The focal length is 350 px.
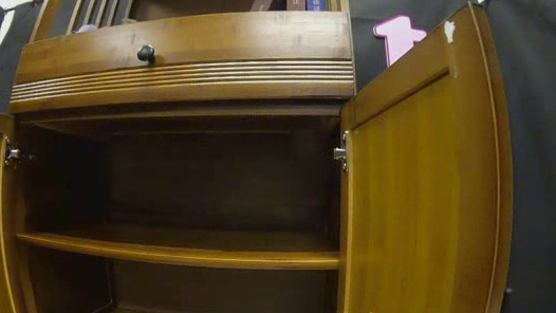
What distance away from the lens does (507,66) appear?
3.466 ft

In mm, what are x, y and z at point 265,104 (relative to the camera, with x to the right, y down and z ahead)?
(-17, -82, 465)

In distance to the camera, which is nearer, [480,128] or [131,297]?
[480,128]

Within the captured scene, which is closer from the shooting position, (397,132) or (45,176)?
(397,132)

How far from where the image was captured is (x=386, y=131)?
31.8 cm

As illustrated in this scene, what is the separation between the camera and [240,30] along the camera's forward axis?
473 mm

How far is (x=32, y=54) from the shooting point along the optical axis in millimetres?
481

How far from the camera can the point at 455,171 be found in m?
0.189

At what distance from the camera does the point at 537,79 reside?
910mm

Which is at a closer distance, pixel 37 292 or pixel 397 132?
pixel 397 132

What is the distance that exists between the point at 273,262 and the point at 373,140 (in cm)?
24.4

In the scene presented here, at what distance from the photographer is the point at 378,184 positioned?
0.339 metres

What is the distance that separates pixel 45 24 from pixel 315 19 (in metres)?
0.570

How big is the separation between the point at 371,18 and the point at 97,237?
116.2 centimetres

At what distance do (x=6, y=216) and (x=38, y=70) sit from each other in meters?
0.297

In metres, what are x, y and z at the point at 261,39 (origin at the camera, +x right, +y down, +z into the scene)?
(-0.024, -0.193, 0.469)

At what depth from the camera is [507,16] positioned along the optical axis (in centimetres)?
105.0
